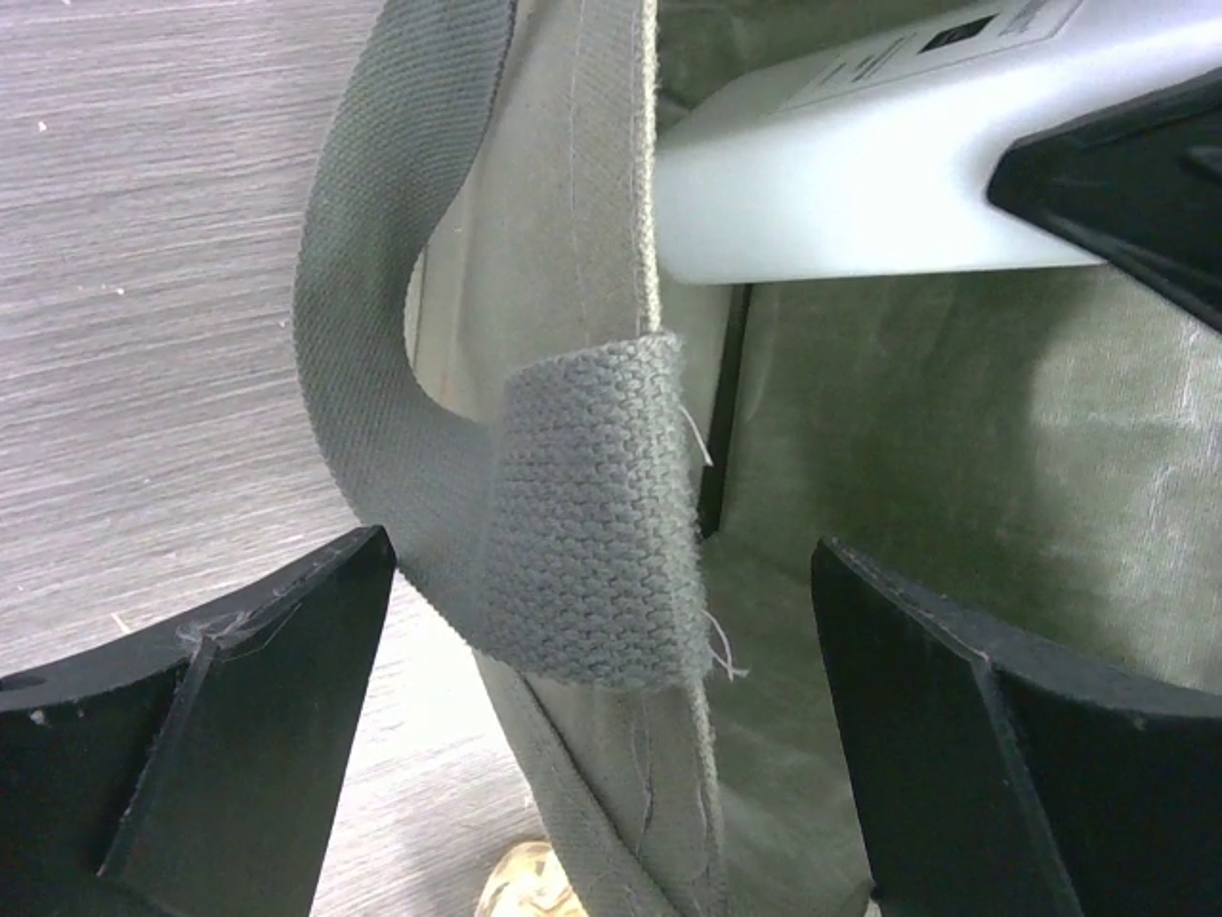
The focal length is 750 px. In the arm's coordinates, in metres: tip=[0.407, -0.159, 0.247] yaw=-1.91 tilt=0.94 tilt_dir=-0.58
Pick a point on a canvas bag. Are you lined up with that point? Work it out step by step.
Canvas bag: pixel (541, 516)
Going straight down, the gripper lands at: (457, 502)
Gap right in the image ≈ -0.026 m (as if seen from straight overhead; perspective puts the point's pixel right of the landing spot)
Gap up in the image ≈ 0.010 m
Image right, in the arm's axes = (cos(yaw), sin(yaw)) = (cos(-1.91), sin(-1.91)) = (-0.333, -0.943)
Image up, in the arm's axes = (-sin(yaw), cos(yaw)) = (0.943, -0.333)
Move = gap right · image right + gap up · image up = -0.026 · (-0.333, -0.943) + 0.010 · (0.943, -0.333) = (0.018, 0.021) m
New position = tip + move = (0.407, -0.159) + (0.018, 0.021) = (0.425, -0.138) m
Length of the move = √(0.018² + 0.021²) = 0.028 m
Lined up (within 0.02 m)? 0.028 ≥ 0.02, so no
